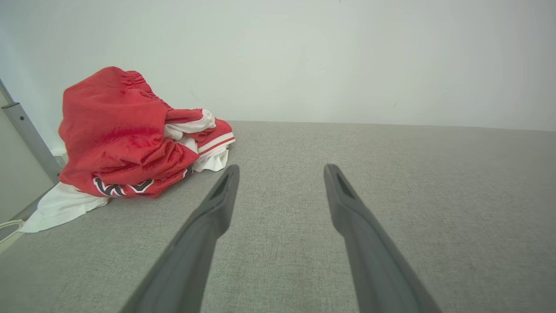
the depth at the surface at (254, 263)?
[1] 12.9 cm
[2] 8.5 cm
[3] 19.5 cm
[4] 5.6 cm
=> [3] 19.5 cm
the depth at the garment at (126, 138)?
[1] 84.8 cm
[2] 22.9 cm
[3] 44.1 cm
=> [2] 22.9 cm
the depth at the surface at (460, 14)?
[1] 76.4 cm
[2] 47.2 cm
=> [2] 47.2 cm
the depth at the surface at (397, 214)?
[1] 22.8 cm
[2] 35.2 cm
=> [1] 22.8 cm
the depth at the surface at (167, 171)?
[1] 25.5 cm
[2] 13.5 cm
=> [1] 25.5 cm
the depth at the surface at (447, 43)?
[1] 118.3 cm
[2] 77.3 cm
[3] 50.5 cm
[4] 180.9 cm
=> [3] 50.5 cm
Tell me the distance from the camera to the surface at (135, 92).
[1] 26.2 cm
[2] 48.1 cm
[3] 161.9 cm
[4] 88.2 cm
=> [1] 26.2 cm
How far would I have to move to get from the surface at (397, 214) to the garment at (126, 138) in a straight line?
[1] 21.6 cm
[2] 31.0 cm
=> [2] 31.0 cm
